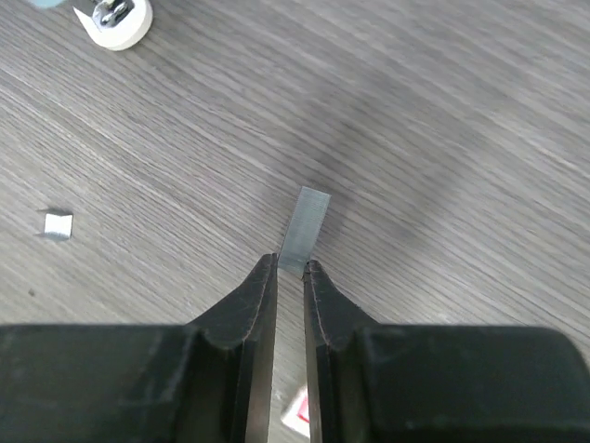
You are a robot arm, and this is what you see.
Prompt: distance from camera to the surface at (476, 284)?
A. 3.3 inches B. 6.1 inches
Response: B. 6.1 inches

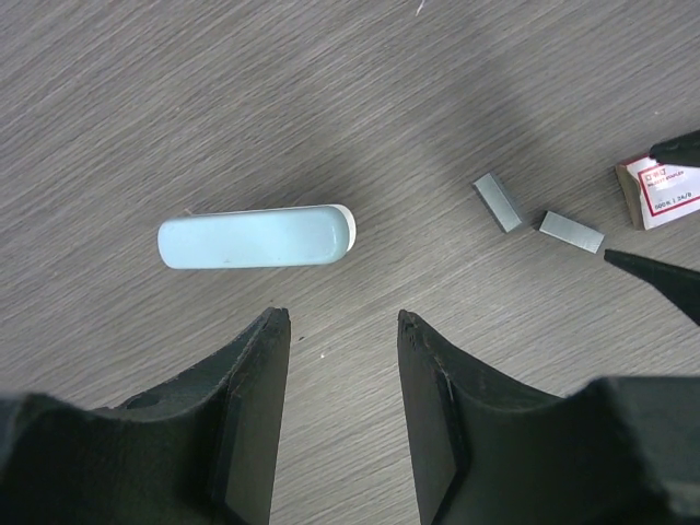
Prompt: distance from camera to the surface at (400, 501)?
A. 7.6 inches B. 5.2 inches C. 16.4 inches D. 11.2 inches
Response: D. 11.2 inches

